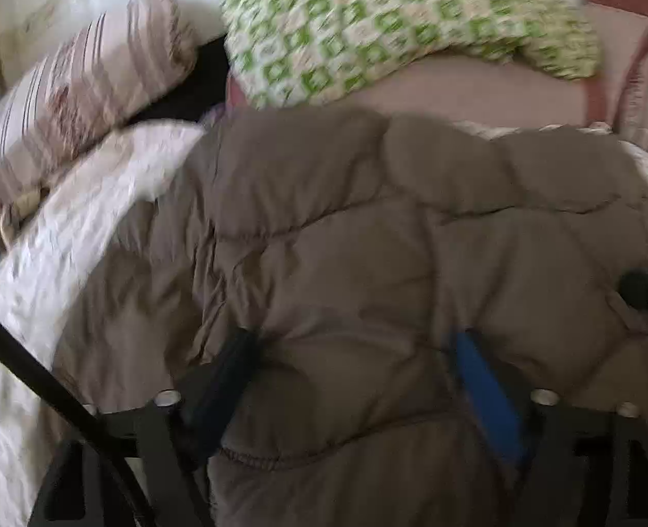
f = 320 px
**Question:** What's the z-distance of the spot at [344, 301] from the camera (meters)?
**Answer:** Roughly 0.118 m.

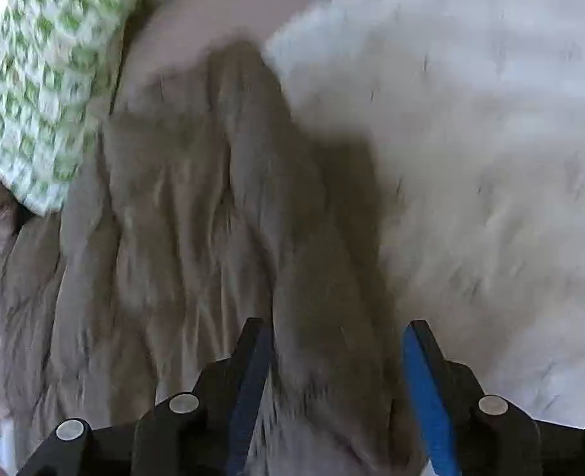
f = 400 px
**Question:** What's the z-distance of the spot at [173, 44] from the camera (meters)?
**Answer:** Roughly 0.429 m.

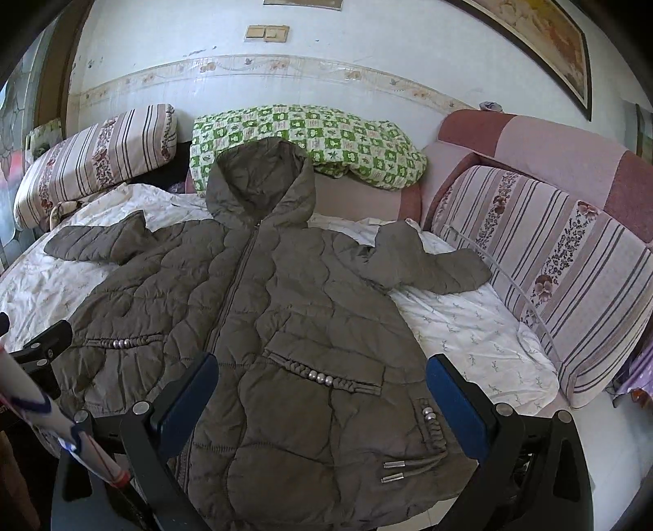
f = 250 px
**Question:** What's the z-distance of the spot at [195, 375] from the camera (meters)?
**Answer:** Roughly 0.088 m.

